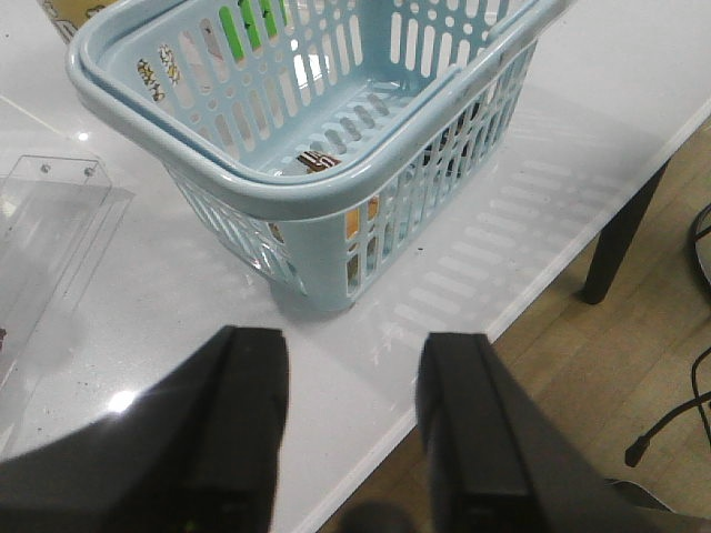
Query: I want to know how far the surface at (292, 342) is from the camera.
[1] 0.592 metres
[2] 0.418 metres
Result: 2
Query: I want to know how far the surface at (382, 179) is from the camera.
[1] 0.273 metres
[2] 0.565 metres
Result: 1
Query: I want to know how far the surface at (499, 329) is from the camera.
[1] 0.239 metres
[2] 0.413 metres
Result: 2
